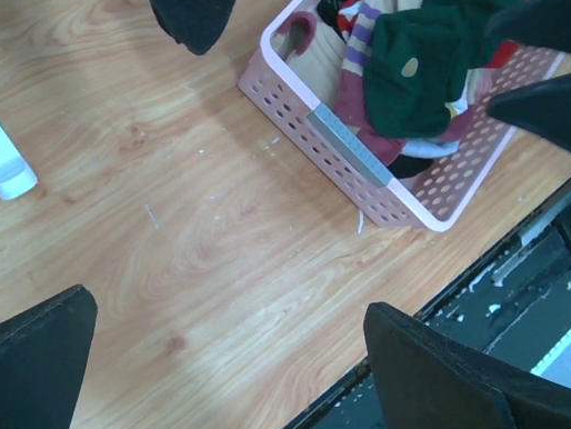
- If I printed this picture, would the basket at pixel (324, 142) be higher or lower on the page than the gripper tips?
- higher
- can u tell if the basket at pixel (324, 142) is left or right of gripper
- right
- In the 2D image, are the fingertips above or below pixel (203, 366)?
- above
